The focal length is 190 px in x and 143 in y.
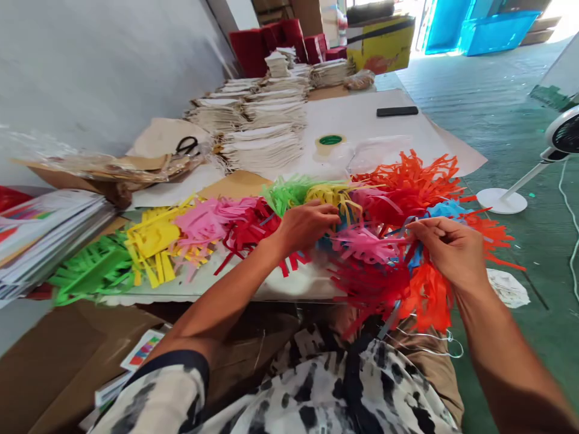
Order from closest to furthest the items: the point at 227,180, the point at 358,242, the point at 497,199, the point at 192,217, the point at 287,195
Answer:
1. the point at 358,242
2. the point at 287,195
3. the point at 192,217
4. the point at 227,180
5. the point at 497,199

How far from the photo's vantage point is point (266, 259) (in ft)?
1.008

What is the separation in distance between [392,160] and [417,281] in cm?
45.8

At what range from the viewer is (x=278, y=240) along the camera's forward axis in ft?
1.033

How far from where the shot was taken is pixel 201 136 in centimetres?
80.8

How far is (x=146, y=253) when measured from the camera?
54.8 centimetres

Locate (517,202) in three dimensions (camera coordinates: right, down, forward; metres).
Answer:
(1.605, -0.137, 1.049)

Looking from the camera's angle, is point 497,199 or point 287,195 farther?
point 497,199

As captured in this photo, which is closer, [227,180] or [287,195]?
[287,195]

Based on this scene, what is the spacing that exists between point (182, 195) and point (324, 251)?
0.530 m

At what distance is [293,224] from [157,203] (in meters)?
0.564

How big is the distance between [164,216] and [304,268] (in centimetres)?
43.5

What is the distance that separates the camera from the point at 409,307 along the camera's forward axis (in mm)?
285

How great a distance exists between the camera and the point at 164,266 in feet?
1.730

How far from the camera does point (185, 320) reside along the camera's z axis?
297mm

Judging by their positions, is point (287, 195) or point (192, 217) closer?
point (287, 195)

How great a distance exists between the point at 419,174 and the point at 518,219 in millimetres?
1407

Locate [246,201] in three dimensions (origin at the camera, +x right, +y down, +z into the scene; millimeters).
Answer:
(-108, -52, 528)

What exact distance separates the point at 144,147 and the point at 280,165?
0.629 meters

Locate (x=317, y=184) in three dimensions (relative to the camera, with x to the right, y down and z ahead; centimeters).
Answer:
(6.1, -9.0, 39.7)

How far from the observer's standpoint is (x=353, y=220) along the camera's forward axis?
1.301ft

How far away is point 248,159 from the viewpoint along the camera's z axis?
24.10 inches

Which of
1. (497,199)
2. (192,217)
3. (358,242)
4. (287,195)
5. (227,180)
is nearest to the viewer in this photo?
(358,242)
